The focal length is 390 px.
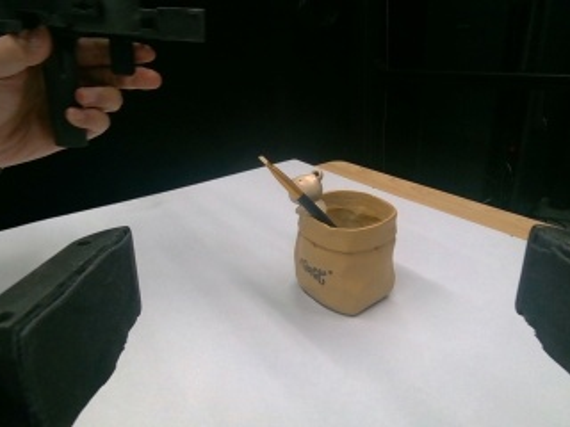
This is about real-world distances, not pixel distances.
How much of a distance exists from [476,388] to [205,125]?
3.450 ft

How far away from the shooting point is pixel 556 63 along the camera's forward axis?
1.525 meters

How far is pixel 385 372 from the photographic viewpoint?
248mm

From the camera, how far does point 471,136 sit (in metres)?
1.495

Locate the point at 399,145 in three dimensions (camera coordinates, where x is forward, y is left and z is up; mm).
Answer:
(1621, -485, 289)

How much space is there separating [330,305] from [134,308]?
9.23 inches

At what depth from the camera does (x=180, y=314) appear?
31.9cm

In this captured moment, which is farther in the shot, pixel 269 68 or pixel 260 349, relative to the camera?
pixel 269 68

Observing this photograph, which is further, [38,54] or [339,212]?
[339,212]

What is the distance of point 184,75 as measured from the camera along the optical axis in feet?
3.499

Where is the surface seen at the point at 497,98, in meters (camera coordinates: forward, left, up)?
(1.395, -0.779, 0.421)

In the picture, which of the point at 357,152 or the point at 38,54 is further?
the point at 357,152

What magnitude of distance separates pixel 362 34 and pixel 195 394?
4.599 ft

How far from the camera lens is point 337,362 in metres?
0.259

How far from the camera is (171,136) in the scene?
1.095 meters

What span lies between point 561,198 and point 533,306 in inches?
84.10

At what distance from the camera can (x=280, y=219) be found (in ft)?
1.568

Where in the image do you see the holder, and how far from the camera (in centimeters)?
(346, 255), 28.0 centimeters
